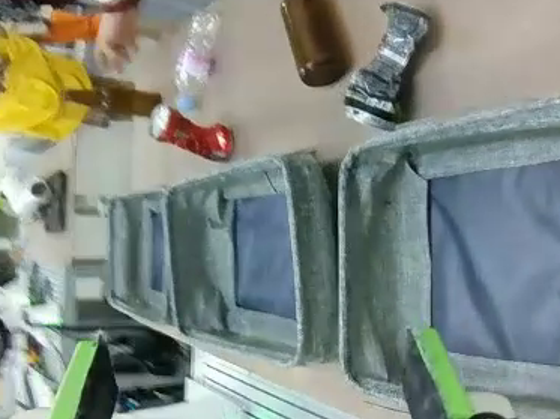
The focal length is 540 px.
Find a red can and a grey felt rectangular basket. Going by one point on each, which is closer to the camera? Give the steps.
Red can: pixel (210, 141), depth ≈ 80.6 cm
Grey felt rectangular basket: pixel (521, 230), depth ≈ 39.8 cm
Depths: 39.8 < 80.6
Closer: grey felt rectangular basket
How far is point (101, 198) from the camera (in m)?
2.406
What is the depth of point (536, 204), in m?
0.387
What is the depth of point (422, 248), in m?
0.485
